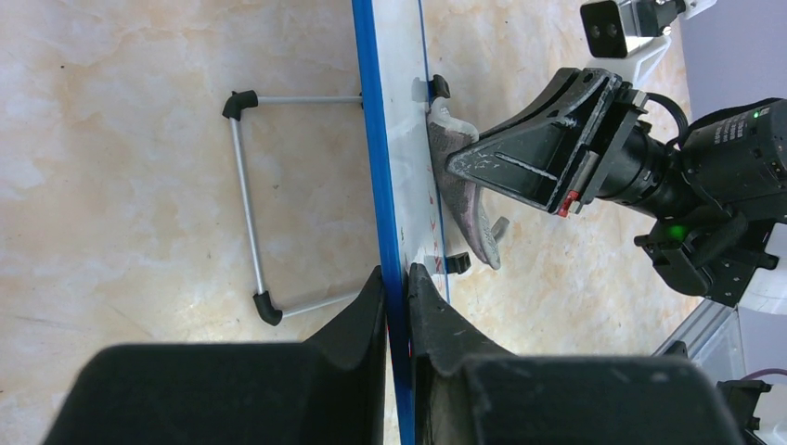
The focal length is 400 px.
Question: By how much, and which way, is the grey cloth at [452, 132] off to the side of the gripper?
A. 3.4 centimeters left
B. 3.4 centimeters right
Answer: B

Question: Tell me the distance from the viewpoint to the grey cloth.
A. 14.1 centimeters
B. 26.6 centimeters
C. 7.4 centimeters
D. 3.9 centimeters
Answer: B

